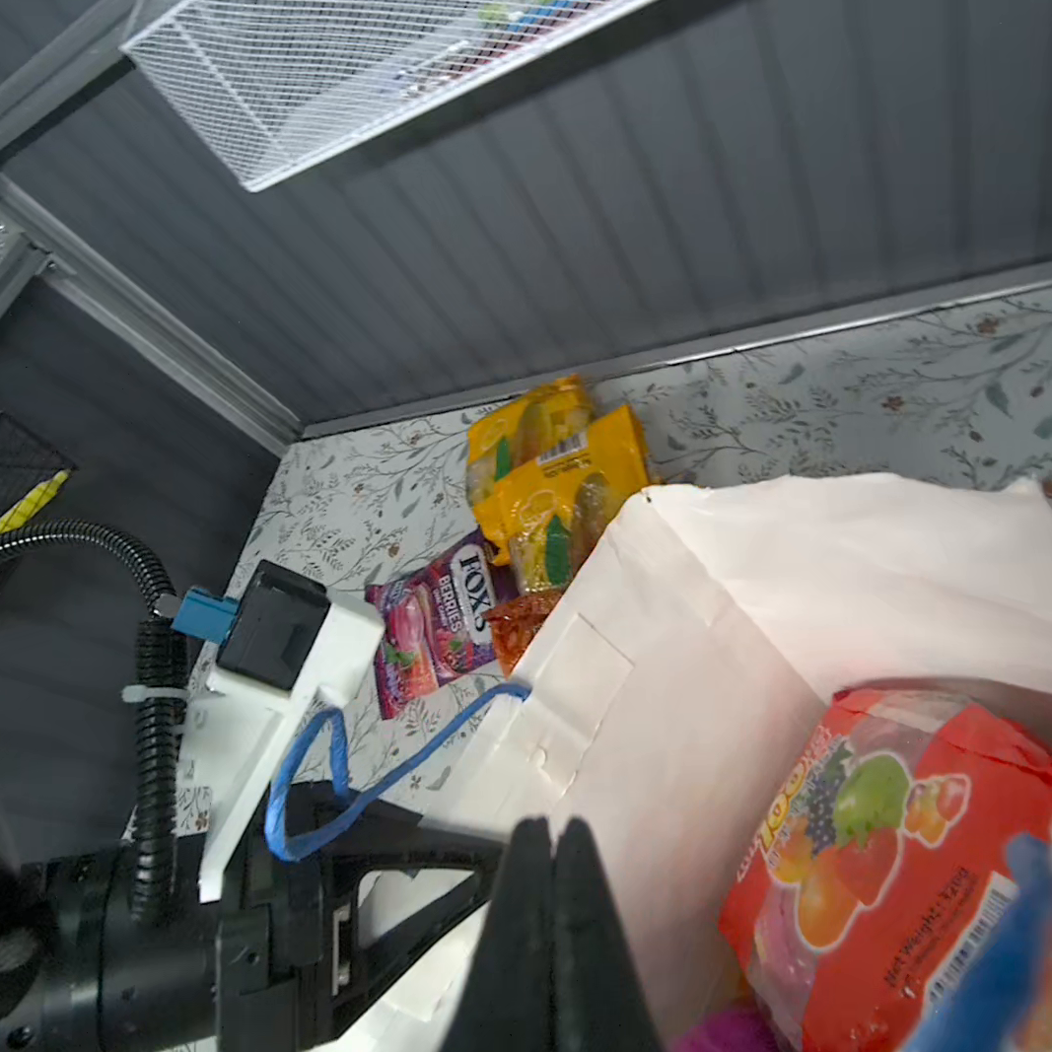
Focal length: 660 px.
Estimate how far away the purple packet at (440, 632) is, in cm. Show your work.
True span: about 11.0 cm
Edge pixels: (409, 574), (463, 675)
Span in pixels = sqrt((463 - 409)^2 + (675 - 574)^2) = 115 px
Distance from the camera = focal length * true span / span in pixels = 660 * 11.0 / 115 = 63.1 cm
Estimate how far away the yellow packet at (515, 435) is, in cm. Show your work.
True span: about 14.3 cm
Edge pixels: (467, 470), (584, 387)
Span in pixels = sqrt((584 - 467)^2 + (470 - 387)^2) = 143 px
Distance from the camera = focal length * true span / span in pixels = 660 * 14.3 / 143 = 66.0 cm
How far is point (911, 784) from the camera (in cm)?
25.1
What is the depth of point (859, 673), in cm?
30.7
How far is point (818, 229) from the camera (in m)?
0.58
